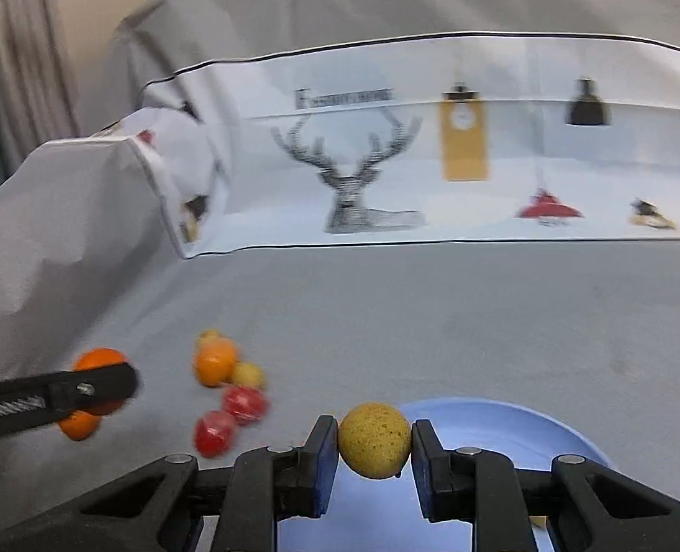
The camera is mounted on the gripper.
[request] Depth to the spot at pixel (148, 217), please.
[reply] ~510 mm
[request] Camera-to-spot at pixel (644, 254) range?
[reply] ~431 mm
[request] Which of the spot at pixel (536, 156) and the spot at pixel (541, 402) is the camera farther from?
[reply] The spot at pixel (536, 156)
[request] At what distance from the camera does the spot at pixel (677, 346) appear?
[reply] ~313 mm
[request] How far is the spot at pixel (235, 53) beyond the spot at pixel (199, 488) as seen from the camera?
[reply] ~513 mm
